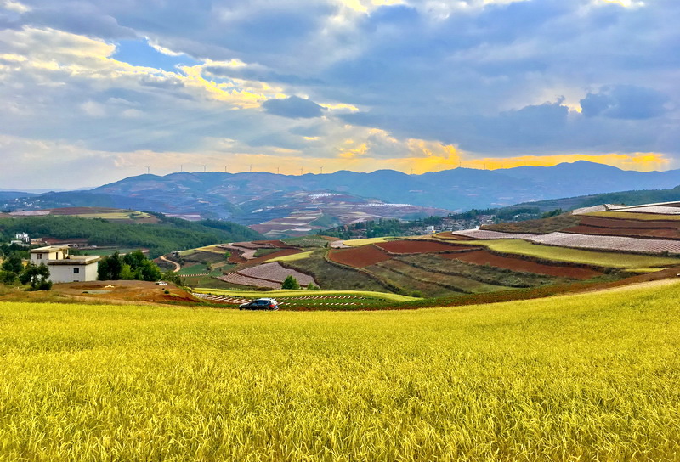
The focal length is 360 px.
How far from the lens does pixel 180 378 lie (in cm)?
881

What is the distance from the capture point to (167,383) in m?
8.43

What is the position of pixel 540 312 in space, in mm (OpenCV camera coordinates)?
(14668, 6011, 26578)

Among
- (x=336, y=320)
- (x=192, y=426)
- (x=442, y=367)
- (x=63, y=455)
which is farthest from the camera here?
(x=336, y=320)

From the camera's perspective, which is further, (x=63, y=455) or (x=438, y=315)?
(x=438, y=315)

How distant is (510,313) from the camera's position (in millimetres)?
28688

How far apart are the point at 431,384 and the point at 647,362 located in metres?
6.79

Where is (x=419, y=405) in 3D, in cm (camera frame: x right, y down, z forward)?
(152, 334, 694)

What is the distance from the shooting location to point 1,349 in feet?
39.9

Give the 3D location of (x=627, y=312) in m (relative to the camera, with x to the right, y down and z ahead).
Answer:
(17.50, 4.99, 22.06)

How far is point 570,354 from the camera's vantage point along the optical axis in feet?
39.9

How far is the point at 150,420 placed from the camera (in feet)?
19.0

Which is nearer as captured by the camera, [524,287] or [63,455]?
[63,455]

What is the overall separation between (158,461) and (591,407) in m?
7.28

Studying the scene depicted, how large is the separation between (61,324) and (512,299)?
4514 centimetres

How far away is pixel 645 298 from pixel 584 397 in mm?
25989

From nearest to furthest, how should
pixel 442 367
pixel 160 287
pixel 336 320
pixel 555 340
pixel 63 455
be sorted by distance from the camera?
1. pixel 63 455
2. pixel 442 367
3. pixel 555 340
4. pixel 336 320
5. pixel 160 287

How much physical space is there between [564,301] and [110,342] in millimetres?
35867

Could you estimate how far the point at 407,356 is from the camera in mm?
12617

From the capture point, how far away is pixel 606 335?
637 inches

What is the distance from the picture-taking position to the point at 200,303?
48375 millimetres

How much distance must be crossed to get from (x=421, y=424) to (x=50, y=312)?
2688cm

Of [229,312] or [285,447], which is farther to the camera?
[229,312]
